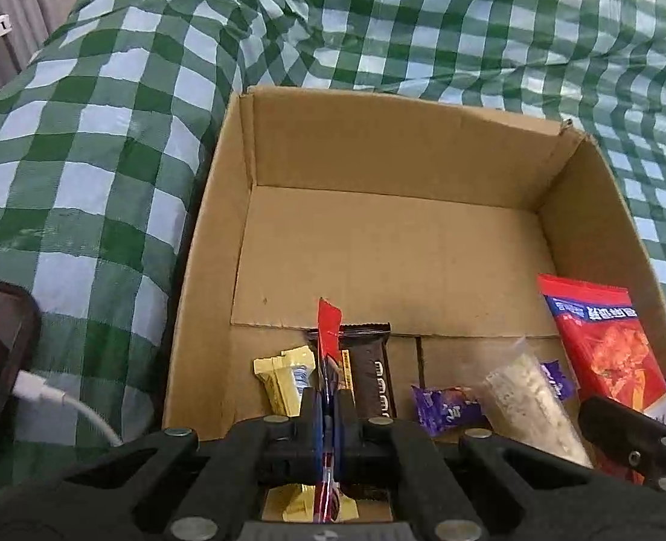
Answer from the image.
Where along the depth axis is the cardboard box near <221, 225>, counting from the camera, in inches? 10.6 in from the camera.
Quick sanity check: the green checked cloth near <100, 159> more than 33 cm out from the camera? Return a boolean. False
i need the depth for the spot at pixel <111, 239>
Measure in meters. About 0.208 m.
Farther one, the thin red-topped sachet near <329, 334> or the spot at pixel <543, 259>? That's the spot at pixel <543, 259>.
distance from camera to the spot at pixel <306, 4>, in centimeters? Roughly 48.4 cm.
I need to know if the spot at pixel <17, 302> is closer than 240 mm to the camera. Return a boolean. True
